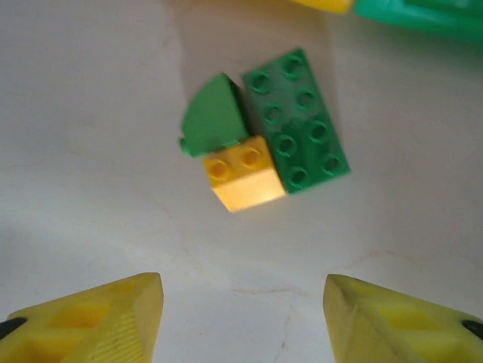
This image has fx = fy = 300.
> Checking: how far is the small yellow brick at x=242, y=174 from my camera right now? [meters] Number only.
0.138
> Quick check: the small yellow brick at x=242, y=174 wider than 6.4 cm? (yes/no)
no
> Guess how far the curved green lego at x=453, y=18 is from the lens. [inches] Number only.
4.4
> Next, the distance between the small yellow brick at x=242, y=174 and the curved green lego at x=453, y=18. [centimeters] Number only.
10.2
